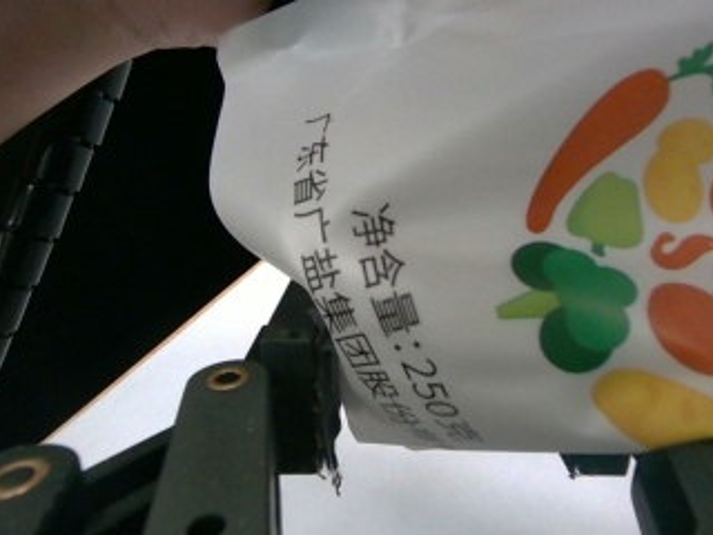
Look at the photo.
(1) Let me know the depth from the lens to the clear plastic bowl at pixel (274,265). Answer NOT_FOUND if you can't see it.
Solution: NOT_FOUND
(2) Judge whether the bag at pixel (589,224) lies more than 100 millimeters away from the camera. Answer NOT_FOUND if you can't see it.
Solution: nope
